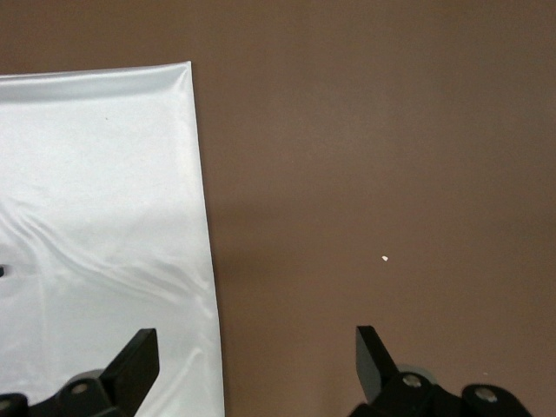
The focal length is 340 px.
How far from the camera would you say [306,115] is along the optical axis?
55.9 centimetres

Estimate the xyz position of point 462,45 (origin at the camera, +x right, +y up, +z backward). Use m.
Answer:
(0.301, 0.271, -0.548)

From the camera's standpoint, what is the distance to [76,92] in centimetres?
54.9

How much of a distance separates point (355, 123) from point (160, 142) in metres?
0.328

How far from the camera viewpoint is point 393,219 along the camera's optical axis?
57.9 centimetres

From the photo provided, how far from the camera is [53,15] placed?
53.8cm

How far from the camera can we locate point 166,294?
59.0 centimetres

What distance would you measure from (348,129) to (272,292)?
0.310 metres

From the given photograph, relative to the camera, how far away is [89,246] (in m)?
0.579

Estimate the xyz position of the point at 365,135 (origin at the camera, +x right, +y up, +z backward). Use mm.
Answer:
(143, 125, -563)

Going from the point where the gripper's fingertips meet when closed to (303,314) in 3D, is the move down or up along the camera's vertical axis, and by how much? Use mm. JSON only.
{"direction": "down", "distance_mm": 125}

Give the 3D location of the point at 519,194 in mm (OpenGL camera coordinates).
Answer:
(414, 27, -576)

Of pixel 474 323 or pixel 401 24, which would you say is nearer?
pixel 401 24

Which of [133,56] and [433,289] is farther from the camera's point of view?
[433,289]

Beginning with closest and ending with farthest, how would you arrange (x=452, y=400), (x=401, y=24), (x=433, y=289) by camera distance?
(x=452, y=400), (x=401, y=24), (x=433, y=289)

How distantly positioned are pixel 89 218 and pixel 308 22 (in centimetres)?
49.3

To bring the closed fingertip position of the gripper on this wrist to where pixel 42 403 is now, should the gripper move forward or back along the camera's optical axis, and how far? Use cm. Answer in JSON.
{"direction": "back", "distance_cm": 5.8}

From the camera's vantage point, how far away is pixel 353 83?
55.4 cm

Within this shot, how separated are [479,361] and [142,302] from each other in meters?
0.618

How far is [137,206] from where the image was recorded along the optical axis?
57.2 cm

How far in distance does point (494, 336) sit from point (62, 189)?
805 mm

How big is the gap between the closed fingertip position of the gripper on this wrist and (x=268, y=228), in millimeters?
417

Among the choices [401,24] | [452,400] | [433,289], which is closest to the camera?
[452,400]

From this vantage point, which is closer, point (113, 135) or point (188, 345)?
point (113, 135)

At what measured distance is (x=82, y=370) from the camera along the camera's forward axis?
604 mm

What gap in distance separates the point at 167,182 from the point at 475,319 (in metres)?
0.597

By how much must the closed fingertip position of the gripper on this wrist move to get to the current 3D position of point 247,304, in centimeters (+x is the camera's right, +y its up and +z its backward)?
(-4.7, -10.8, -43.0)
